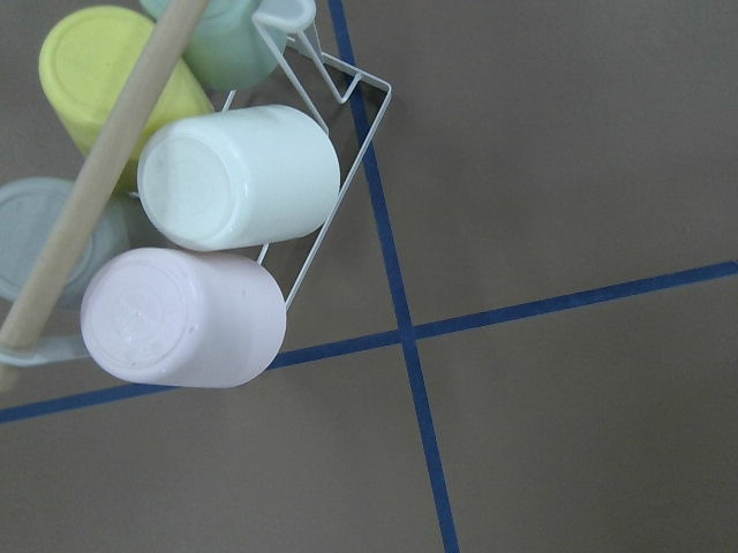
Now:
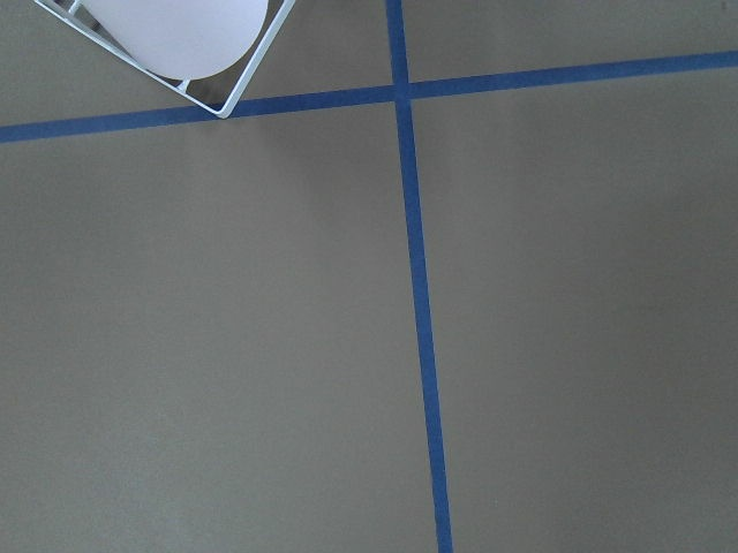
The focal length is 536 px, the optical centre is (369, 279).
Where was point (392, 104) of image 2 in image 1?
[399, 345]
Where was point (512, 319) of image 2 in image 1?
[533, 532]
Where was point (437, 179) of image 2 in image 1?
[447, 407]
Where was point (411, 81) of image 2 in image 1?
[413, 324]
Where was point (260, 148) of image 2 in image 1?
[286, 395]
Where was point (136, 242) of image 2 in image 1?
[182, 489]
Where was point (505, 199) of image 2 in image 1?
[511, 420]
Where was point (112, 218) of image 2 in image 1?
[160, 469]
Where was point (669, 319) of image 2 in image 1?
[684, 519]
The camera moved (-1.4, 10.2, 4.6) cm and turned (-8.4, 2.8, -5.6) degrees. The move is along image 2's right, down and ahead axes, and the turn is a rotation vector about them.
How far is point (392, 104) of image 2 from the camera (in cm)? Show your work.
In image 1: (399, 345)
Lens distortion: small
With the camera's turn undone = (399, 345) rotated by (8.4, -2.8, 5.6) degrees = (370, 267)
Parallax in y = 267 - 104 = 163 px
Pixels from centre = 267 - 279 = -12 px
Depth = (focal length * move down - pixels from centre * move ahead) / parallax = (536 * 10.2 - (-12) * 4.6) / 163 = (5467.2 - (-55.2)) / 163 = 5522.4 / 163 = 33.9 cm
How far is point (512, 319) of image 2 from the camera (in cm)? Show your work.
In image 1: (533, 532)
Lens distortion: small
With the camera's turn undone = (533, 532) rotated by (8.4, -2.8, 5.6) degrees = (476, 451)
Parallax in y = 451 - 319 = 132 px
Pixels from centre = 451 - 279 = 172 px
Depth = (focal length * move down - pixels from centre * move ahead) / parallax = (536 * 10.2 - 172 * 4.6) / 132 = (5467.2 - 791.2) / 132 = 4676 / 132 = 35.4 cm
